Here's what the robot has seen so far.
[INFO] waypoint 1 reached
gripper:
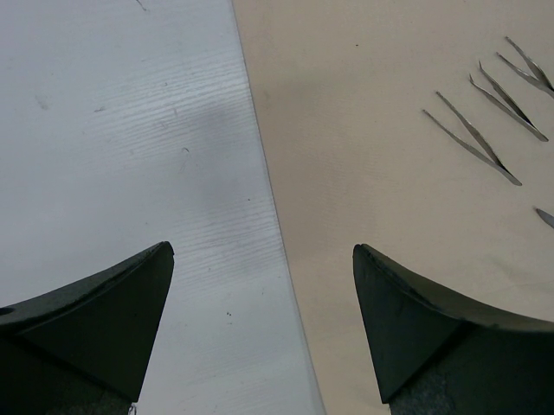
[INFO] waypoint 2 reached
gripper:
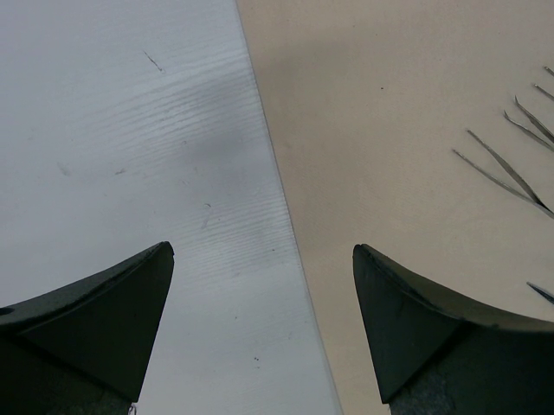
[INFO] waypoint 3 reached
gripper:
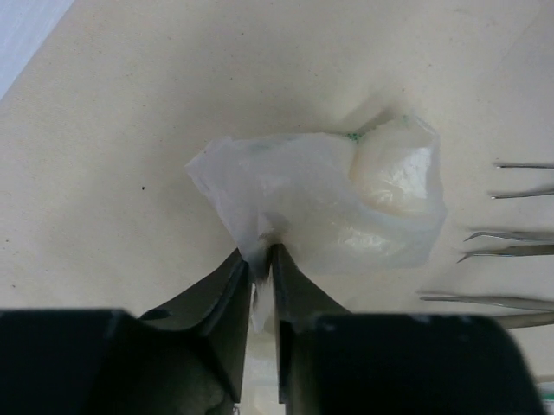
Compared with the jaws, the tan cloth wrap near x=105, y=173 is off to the left.
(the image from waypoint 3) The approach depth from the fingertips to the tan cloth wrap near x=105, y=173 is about 35 mm.
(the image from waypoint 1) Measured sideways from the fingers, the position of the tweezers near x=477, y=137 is 200 mm to the right.
